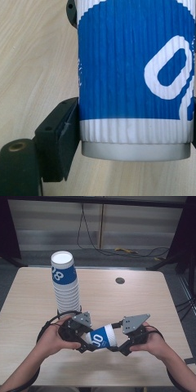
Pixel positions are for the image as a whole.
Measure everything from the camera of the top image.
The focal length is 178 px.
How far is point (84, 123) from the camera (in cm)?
8.3
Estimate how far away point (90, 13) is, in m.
0.078
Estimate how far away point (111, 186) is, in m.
0.177
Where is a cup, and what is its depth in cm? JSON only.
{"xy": [136, 74], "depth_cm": 7.4}
